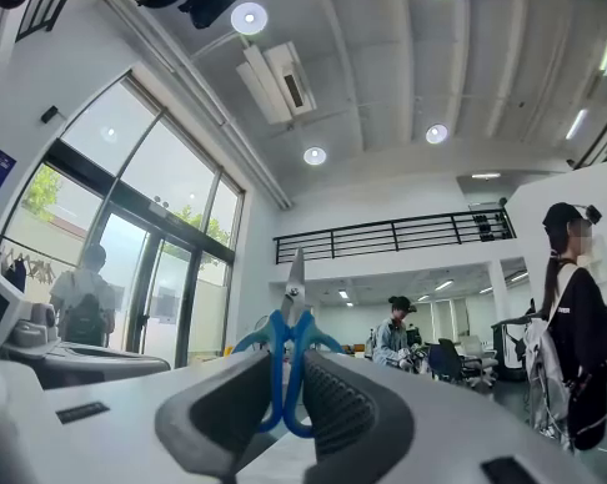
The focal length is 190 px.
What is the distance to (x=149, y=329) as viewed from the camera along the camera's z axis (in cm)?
185.3

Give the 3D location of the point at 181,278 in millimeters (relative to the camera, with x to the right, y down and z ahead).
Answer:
(-1898, 548, 2555)

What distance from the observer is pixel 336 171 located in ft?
18.170

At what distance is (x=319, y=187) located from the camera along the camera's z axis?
18.354 ft

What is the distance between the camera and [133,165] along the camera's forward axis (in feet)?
6.584

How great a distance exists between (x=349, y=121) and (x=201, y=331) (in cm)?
574.1

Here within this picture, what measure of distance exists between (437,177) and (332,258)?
11.887 ft

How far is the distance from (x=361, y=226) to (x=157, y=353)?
4.728 metres

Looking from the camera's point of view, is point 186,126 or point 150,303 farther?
point 186,126

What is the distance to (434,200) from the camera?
4245mm

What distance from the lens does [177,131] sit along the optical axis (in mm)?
2808

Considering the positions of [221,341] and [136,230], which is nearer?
[136,230]

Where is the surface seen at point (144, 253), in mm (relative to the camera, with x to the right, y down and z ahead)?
(-2123, 115, 2030)

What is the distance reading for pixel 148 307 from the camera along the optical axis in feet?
6.278

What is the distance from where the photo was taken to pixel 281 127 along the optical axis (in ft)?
14.906

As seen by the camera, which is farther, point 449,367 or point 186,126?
point 186,126

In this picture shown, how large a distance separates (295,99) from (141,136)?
2507 millimetres

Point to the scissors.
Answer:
[287, 321]
